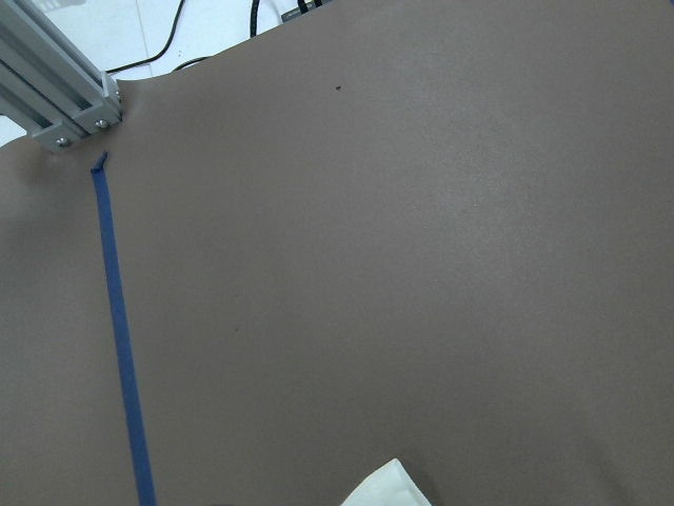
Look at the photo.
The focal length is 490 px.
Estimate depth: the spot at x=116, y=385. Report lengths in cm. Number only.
29.7
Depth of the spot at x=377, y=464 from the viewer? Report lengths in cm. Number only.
24.8
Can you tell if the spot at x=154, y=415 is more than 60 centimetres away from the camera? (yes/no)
no
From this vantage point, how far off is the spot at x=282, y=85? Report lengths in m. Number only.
0.350
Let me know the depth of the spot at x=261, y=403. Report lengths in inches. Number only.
10.7
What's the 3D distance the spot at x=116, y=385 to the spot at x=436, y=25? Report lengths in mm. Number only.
316
